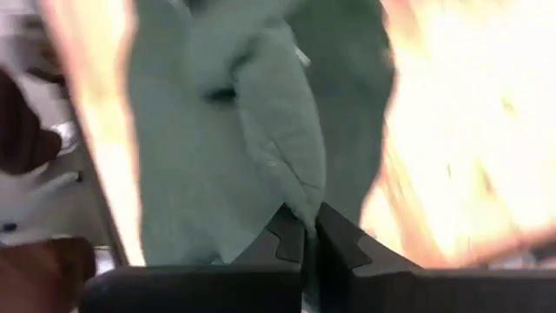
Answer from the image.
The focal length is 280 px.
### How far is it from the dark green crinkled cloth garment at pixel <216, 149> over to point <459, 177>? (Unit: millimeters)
My estimate is 296 mm.

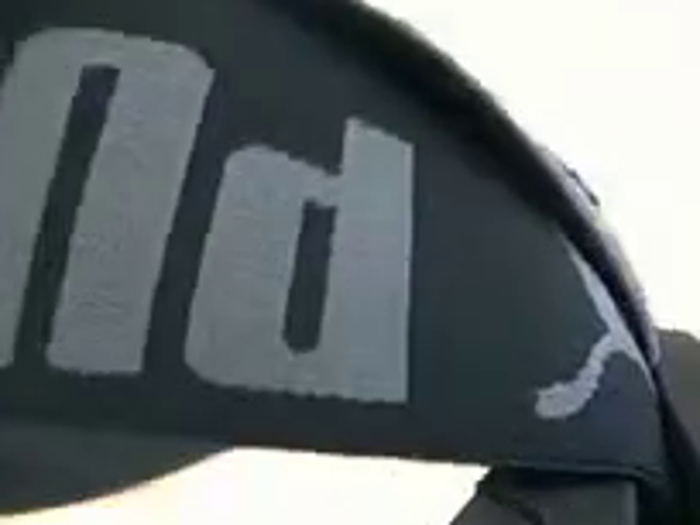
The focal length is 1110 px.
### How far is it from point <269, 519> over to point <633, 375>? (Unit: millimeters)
My estimate is 193 mm.

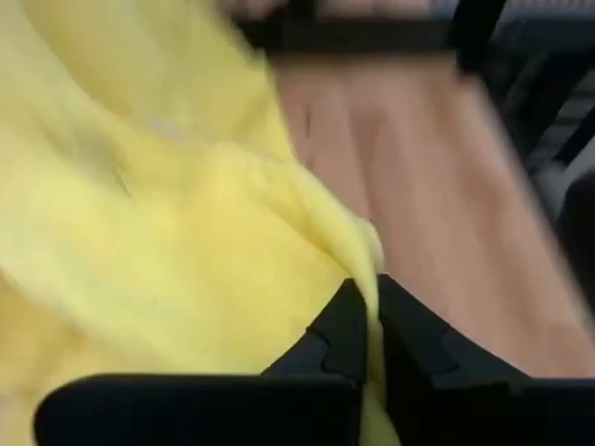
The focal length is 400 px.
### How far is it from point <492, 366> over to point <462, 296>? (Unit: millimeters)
My estimate is 238 mm.

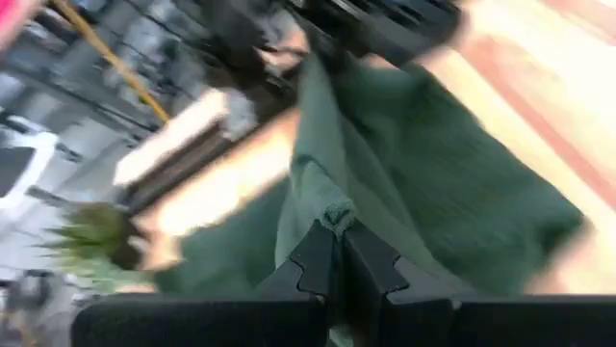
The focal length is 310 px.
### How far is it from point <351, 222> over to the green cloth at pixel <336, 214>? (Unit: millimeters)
My estimate is 6 mm.

